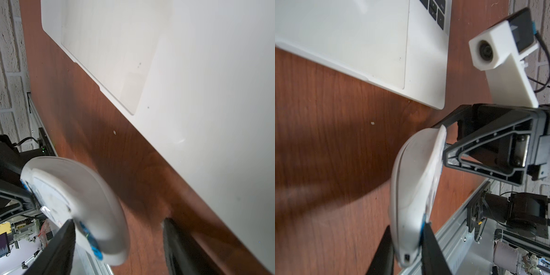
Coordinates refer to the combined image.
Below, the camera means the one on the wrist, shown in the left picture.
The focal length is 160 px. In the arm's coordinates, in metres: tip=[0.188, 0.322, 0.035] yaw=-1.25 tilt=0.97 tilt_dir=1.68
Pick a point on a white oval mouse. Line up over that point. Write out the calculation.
White oval mouse: at (88, 195)
Spot straight below the gripper: (121, 229)
Gap right in the picture ≈ -0.015 m
Gap up in the picture ≈ 0.018 m
Picture right, in the arm's axes = (cos(yaw), sin(yaw)) = (cos(-1.25), sin(-1.25)) = (0.315, -0.949)
Picture up, in the arm's axes = (-sin(yaw), cos(yaw)) = (0.949, 0.315)
Move = gap right × picture right + gap up × picture up = -0.015 × (0.315, -0.949) + 0.018 × (0.949, 0.315) = (0.012, 0.020) m
New position = tip + move = (0.188, 0.322) + (0.012, 0.020) = (0.200, 0.342) m
Distance to move = √(0.012² + 0.020²) = 0.023 m
Lined up to begin with (within 0.02 m)? 0.023 ≥ 0.02, so no
